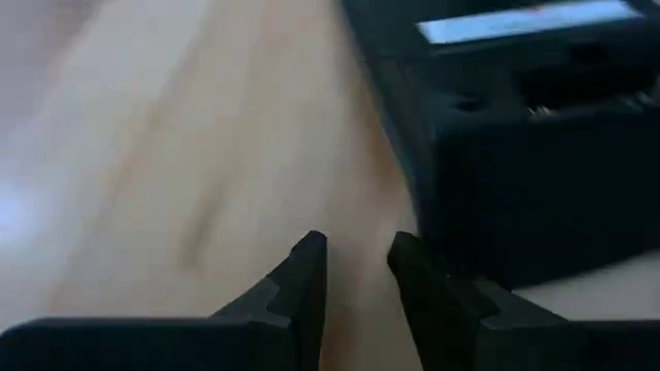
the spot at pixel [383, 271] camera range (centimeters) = 9.8
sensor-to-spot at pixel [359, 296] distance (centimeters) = 9.6
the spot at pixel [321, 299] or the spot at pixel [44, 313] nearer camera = spot at pixel [321, 299]
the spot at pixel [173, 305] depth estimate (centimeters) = 10.4
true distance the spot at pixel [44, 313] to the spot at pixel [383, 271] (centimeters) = 10.8
